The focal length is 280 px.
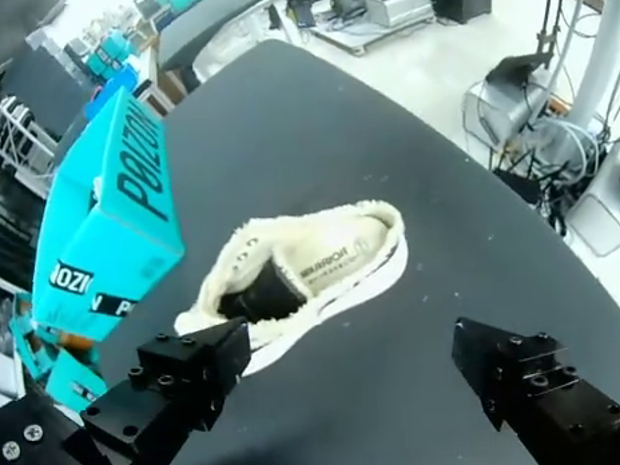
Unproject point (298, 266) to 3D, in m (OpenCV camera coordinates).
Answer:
(-0.012, 0.034, 0.282)

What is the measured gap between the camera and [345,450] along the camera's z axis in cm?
21.2

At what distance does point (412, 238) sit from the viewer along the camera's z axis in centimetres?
27.1

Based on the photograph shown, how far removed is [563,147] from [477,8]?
1.582m

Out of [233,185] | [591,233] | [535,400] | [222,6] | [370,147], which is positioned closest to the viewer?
[535,400]

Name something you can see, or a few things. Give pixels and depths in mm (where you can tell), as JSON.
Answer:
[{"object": "shoebox", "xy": [115, 210], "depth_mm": 277}, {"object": "sneaker", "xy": [302, 279]}]

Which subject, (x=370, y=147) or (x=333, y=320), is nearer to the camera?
(x=333, y=320)

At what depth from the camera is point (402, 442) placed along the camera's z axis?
197 millimetres

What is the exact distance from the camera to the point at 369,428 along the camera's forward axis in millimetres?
214

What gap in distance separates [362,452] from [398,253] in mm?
198

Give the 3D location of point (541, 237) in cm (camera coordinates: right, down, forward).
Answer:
(23.3, 0.6, 21.6)

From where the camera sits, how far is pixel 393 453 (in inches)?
7.67

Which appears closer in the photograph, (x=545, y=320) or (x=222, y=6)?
(x=545, y=320)

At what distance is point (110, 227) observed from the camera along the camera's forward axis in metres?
0.275

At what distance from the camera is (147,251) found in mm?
334

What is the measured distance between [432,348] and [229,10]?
1383 mm

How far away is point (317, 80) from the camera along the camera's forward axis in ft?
1.409

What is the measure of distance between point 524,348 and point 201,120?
59.7 centimetres
